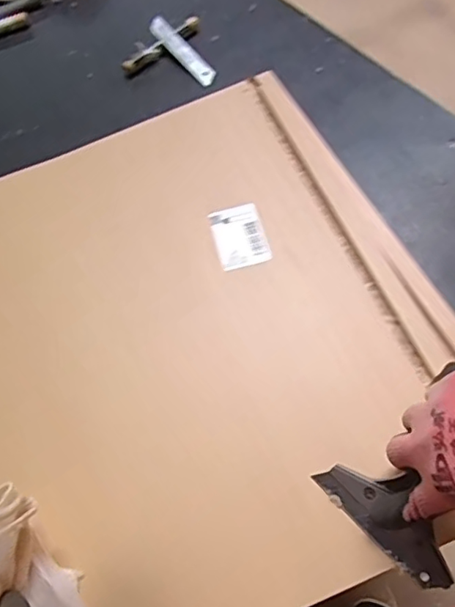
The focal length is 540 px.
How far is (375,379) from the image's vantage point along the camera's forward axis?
40.7 centimetres

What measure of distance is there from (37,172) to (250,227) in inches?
8.69

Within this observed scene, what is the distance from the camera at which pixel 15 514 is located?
0.309m

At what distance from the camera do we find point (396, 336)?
412 millimetres

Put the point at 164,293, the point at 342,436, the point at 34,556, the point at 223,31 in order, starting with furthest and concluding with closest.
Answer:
the point at 223,31
the point at 164,293
the point at 342,436
the point at 34,556

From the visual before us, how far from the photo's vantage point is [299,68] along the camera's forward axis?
609 millimetres

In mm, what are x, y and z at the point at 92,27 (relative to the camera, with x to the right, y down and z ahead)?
(-159, -325, 677)

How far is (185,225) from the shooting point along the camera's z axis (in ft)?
1.567

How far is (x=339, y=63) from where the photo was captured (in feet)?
1.987

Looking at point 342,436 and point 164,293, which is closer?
point 342,436

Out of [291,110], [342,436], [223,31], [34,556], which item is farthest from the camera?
[223,31]

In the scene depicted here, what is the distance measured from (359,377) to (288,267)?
4.23 inches

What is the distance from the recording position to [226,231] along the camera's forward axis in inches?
18.47

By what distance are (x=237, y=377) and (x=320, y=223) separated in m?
0.149

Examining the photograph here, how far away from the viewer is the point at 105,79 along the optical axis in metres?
0.634

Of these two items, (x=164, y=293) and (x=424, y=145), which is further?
(x=424, y=145)

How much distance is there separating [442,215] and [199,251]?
0.230 m

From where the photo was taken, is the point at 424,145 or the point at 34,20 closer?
the point at 424,145

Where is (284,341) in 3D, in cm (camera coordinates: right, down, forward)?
(4.6, 3.2, 43.5)

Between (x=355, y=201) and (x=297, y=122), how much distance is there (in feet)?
0.346

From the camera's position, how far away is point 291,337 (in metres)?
0.434

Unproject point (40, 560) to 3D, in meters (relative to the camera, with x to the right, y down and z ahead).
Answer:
(-0.118, 0.163, 0.331)

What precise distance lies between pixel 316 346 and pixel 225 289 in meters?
0.089
